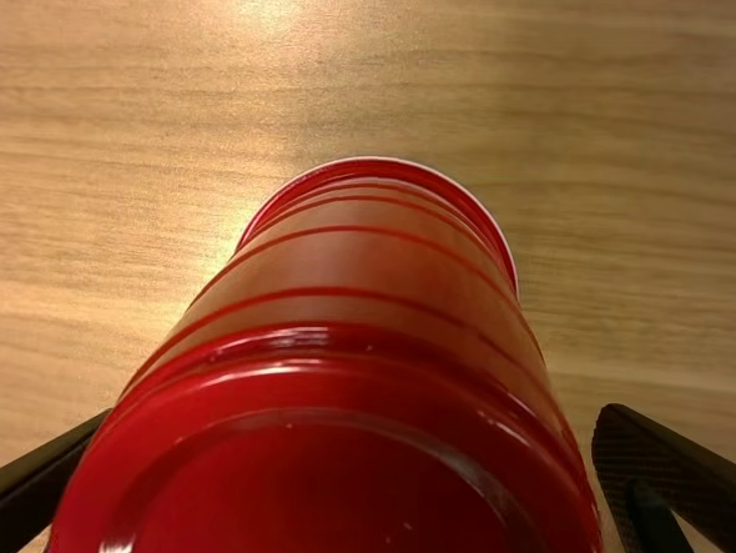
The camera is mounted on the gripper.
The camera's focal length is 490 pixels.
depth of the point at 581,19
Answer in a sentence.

Seen from the camera, the point at 581,19 lies at a depth of 13.6 centimeters.

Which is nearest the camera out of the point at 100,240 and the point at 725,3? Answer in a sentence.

In the depth comparison of the point at 100,240 and the point at 725,3, the closer one is the point at 725,3.

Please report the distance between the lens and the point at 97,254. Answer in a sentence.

The camera is separated from the point at 97,254 by 16.0 centimeters.

